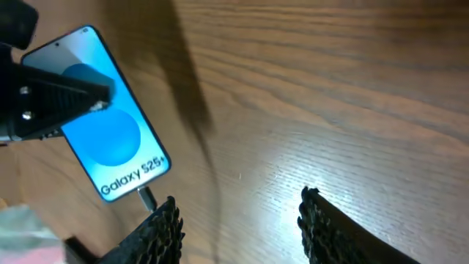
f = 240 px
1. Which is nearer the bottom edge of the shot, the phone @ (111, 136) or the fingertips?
The fingertips
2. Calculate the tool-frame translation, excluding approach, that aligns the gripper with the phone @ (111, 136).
Left by 4.5 inches / down by 1.1 inches
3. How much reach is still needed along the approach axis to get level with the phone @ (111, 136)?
Approximately 5.1 inches
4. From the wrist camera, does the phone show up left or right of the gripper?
Left
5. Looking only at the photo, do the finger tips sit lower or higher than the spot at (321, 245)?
Higher
